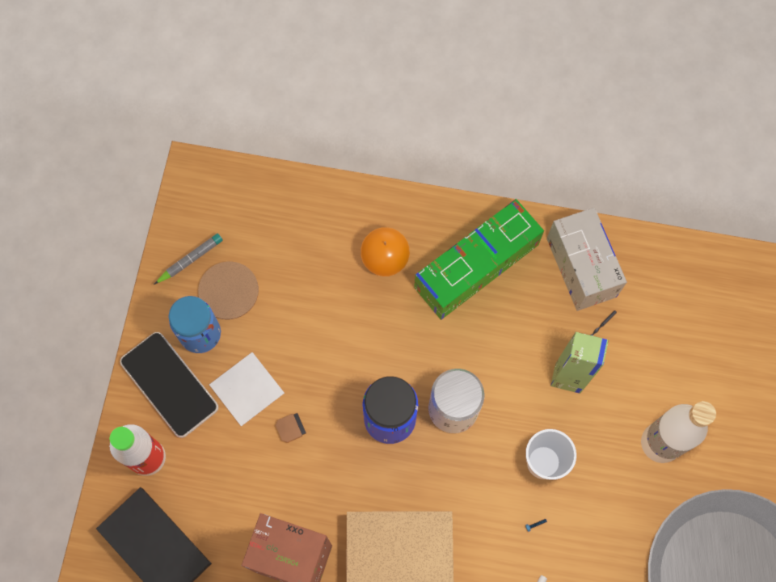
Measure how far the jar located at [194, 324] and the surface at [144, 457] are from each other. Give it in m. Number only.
0.20
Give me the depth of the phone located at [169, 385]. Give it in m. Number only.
1.67
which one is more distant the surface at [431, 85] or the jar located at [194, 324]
surface at [431, 85]
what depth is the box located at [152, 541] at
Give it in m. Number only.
1.59
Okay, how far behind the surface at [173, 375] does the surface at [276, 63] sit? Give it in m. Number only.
0.99
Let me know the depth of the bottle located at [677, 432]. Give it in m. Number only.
1.50
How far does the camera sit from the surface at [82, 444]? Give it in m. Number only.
2.39
